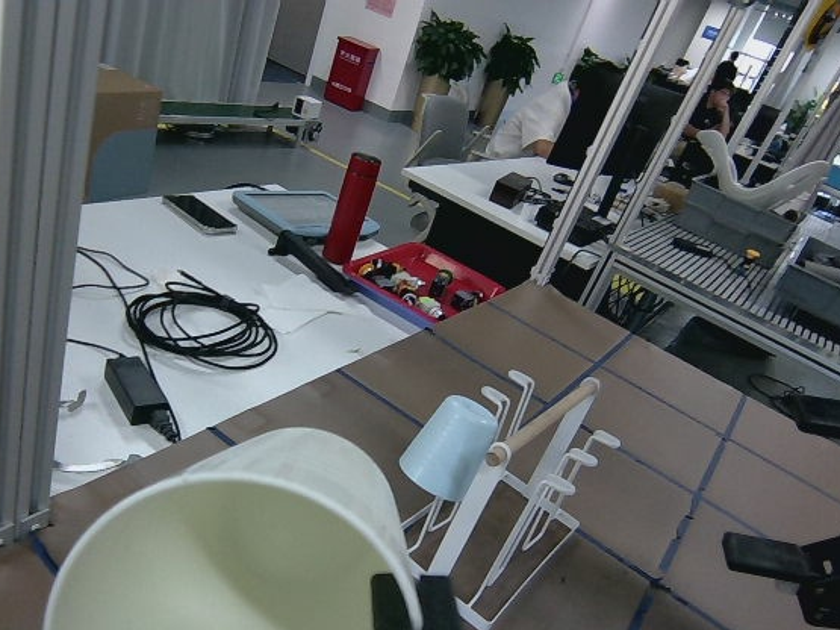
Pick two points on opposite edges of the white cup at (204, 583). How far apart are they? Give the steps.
True size ≈ 8.4 cm
Endpoints: (45, 621), (401, 537)
Size in pixels = √((401 − 45)² + (621 − 537)²) = 366 px
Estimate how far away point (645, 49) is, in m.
1.066
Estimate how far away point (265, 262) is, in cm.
141.7
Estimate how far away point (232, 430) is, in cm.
79.1
